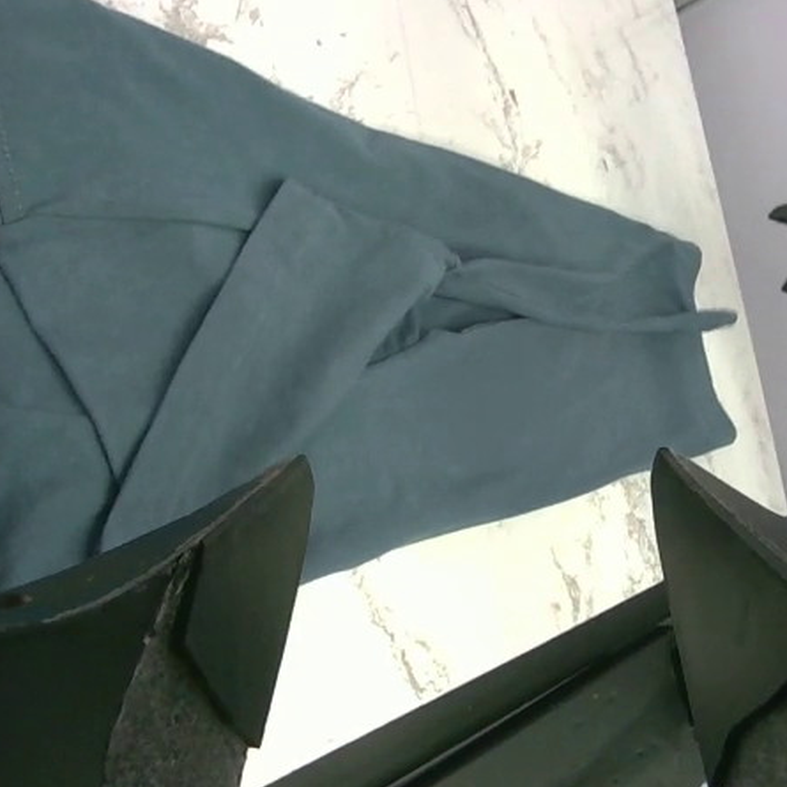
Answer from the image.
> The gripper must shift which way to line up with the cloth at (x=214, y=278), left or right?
Left.
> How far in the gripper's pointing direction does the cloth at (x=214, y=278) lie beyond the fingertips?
Around 0.148 m.
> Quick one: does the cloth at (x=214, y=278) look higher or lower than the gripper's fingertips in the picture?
Higher.
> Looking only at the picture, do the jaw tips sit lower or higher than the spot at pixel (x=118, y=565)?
Higher.
